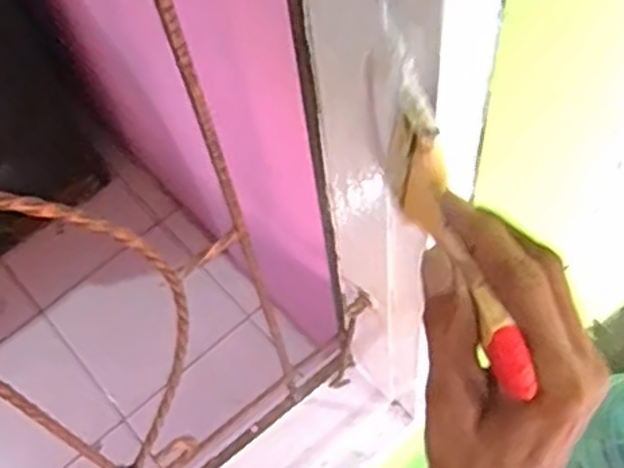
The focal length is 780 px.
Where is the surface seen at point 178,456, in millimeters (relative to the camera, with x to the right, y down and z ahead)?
(-150, 251, 877)

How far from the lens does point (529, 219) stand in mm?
773

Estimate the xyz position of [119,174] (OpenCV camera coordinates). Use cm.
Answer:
(-35.4, -11.0, 143.3)

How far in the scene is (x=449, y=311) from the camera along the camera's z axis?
1.013ft

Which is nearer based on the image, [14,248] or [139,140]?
[139,140]

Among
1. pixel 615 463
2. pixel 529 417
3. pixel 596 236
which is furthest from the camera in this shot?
pixel 596 236

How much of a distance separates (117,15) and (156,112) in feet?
0.582

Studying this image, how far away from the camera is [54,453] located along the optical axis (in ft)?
4.727

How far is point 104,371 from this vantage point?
1.560 metres

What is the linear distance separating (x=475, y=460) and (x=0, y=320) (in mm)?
1421

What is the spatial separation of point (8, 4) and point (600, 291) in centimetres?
116.7

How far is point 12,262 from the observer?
1.575 m

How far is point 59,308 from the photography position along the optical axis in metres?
1.573

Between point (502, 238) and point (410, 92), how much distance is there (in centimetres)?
8.2

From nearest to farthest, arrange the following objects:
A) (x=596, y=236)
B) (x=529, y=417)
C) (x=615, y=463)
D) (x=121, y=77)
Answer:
(x=529, y=417), (x=615, y=463), (x=121, y=77), (x=596, y=236)

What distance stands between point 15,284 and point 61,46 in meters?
0.531

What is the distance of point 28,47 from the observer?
4.095 feet

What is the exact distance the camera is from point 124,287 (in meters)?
1.594

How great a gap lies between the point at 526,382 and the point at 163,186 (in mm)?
1223

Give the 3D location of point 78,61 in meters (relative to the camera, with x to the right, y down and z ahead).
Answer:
(-0.385, -0.285, 1.291)

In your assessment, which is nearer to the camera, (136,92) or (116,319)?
(136,92)

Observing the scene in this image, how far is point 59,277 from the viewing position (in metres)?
1.577

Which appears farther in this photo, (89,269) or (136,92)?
(89,269)
